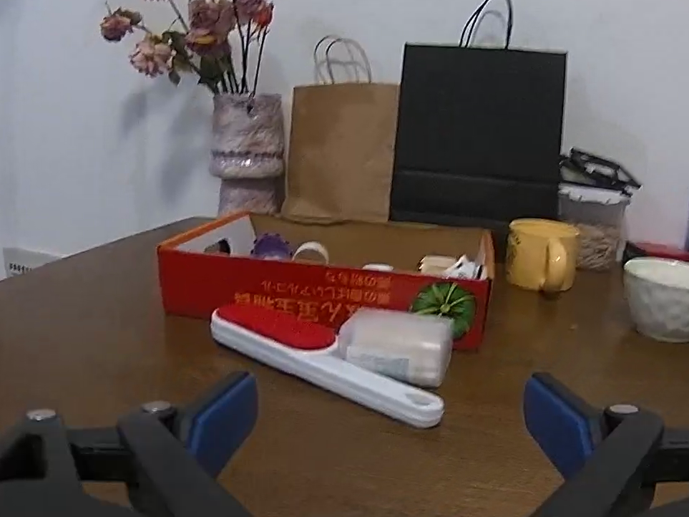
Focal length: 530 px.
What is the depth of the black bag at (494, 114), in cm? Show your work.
Actual size ≈ 24.9 cm
Endpoints: (399, 108), (562, 119)
Size in pixels = √((562 − 399)² + (119 − 108)²) = 163 px
Depth = focal length × actual size / size in pixels = 530 × 24.9 / 163 = 81.0 cm
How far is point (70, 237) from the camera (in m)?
1.186
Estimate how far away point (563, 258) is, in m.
0.613
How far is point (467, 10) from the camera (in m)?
0.838
